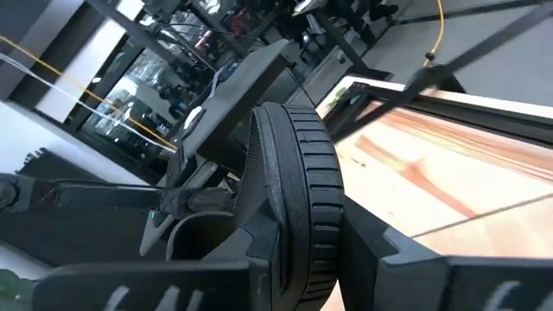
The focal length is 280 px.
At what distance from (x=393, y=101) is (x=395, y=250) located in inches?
17.82

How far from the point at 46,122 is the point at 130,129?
87.8 cm

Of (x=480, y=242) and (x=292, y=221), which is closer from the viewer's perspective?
(x=292, y=221)

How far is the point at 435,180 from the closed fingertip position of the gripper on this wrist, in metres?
0.289

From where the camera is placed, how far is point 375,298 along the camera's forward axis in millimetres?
61

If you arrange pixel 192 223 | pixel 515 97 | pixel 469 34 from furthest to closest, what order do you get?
pixel 469 34
pixel 515 97
pixel 192 223

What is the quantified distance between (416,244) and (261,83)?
837 millimetres

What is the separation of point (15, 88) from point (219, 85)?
10.516ft

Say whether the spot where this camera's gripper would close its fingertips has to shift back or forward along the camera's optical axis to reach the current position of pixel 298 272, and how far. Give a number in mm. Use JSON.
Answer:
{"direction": "back", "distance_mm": 25}

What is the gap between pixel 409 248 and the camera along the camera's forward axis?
6.4 cm

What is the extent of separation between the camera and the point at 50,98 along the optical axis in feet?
10.569

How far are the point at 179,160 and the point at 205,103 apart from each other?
0.349 meters

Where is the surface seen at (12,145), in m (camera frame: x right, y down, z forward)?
(-2.880, -0.127, 2.951)

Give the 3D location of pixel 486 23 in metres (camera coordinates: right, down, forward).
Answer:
(1.358, -0.892, 1.843)

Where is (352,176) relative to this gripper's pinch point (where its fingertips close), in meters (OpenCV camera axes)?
(0.104, 0.013, 0.345)

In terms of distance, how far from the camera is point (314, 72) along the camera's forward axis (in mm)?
4000

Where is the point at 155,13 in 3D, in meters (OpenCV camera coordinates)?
(-0.465, -0.530, 1.019)

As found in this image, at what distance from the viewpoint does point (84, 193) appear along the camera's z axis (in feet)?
1.442

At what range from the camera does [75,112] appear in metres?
3.389

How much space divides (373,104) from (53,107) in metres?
3.995

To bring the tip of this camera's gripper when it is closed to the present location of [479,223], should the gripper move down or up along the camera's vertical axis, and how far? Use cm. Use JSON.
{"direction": "down", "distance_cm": 3.6}

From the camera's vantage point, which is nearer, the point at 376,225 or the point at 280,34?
the point at 376,225

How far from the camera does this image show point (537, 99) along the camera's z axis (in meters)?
1.207

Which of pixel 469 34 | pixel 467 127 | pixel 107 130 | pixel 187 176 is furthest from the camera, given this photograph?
pixel 107 130

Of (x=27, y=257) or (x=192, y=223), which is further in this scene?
(x=27, y=257)

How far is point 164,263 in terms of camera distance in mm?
36

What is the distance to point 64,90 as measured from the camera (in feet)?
10.617
